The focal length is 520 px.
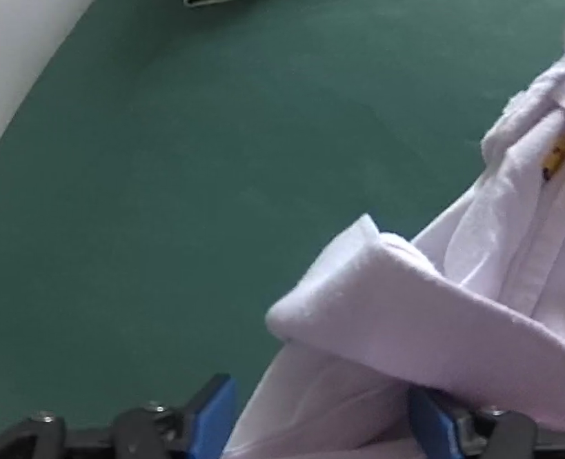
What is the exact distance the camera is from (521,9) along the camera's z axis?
0.235m

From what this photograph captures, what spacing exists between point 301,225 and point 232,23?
19.3 cm

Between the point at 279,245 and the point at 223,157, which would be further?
the point at 223,157

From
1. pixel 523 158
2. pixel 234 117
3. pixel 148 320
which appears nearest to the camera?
pixel 523 158

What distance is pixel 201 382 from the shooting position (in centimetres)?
21.7

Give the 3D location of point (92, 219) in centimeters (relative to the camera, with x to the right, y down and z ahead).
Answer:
(-12.2, -0.8, 31.3)

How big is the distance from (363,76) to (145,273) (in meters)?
0.156

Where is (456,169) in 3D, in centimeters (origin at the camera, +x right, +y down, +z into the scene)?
(7.4, -2.7, 20.8)

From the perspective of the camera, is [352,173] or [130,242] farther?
[130,242]

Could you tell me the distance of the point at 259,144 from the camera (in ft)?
0.894

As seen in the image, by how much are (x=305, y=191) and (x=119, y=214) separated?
12.6 cm

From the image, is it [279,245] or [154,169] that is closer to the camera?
[279,245]

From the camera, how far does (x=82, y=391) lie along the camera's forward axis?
0.814 ft

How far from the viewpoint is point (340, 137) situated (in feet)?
0.814

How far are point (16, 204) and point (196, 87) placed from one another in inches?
7.20

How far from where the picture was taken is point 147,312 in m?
0.252

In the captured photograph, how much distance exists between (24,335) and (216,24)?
256 millimetres

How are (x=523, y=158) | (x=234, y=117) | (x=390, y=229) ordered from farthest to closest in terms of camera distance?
(x=234, y=117), (x=390, y=229), (x=523, y=158)

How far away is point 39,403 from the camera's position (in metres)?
0.260

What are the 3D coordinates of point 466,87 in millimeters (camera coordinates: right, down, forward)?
(87, -70, 227)

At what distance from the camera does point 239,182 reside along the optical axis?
0.869ft

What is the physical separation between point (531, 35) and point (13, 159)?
0.423 m

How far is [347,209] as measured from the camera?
0.226 m
